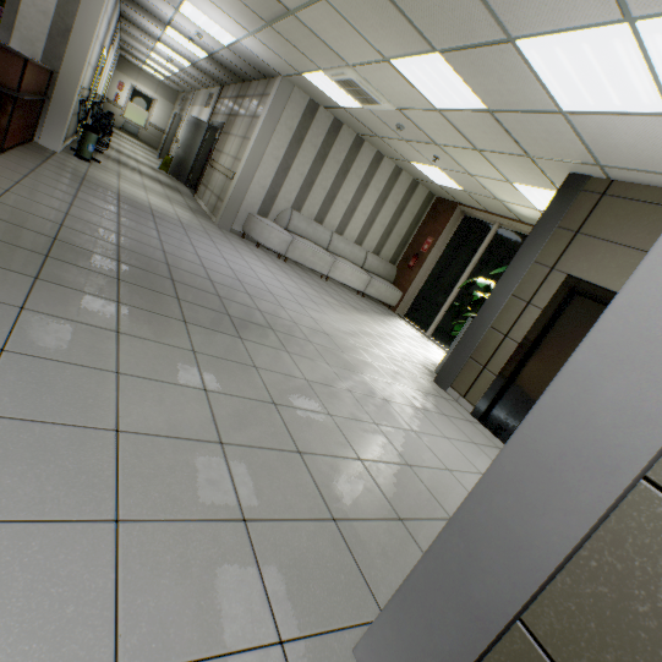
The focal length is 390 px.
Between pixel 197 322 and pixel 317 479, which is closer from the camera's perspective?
pixel 317 479

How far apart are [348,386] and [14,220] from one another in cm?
322

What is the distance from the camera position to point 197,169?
42.2ft

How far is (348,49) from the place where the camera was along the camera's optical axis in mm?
5266

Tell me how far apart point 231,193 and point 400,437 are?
7166 mm

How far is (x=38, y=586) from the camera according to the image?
111cm

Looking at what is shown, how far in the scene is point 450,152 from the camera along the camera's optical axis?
684cm

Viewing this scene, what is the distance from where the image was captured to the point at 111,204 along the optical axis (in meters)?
5.67

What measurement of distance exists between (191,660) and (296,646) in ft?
1.17

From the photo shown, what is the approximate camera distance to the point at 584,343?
3.48 ft

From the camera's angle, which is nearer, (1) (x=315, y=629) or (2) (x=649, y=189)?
(1) (x=315, y=629)

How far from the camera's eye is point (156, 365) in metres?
2.45

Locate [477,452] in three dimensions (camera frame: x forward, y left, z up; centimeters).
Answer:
(395, -152, -125)

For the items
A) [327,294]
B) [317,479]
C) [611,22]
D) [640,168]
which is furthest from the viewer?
[327,294]

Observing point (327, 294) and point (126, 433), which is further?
point (327, 294)

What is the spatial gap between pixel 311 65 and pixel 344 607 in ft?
24.5

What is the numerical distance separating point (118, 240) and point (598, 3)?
4.56 m

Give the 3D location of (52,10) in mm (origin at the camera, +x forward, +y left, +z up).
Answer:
(6431, 4353, 5002)

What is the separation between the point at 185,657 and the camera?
1.11 meters

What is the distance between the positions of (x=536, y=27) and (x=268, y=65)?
250 inches

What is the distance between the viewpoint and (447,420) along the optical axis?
14.4 ft

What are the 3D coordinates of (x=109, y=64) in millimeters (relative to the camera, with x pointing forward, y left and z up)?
(14175, 7677, 9249)

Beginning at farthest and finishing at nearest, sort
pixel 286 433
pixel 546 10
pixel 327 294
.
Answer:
pixel 327 294, pixel 546 10, pixel 286 433
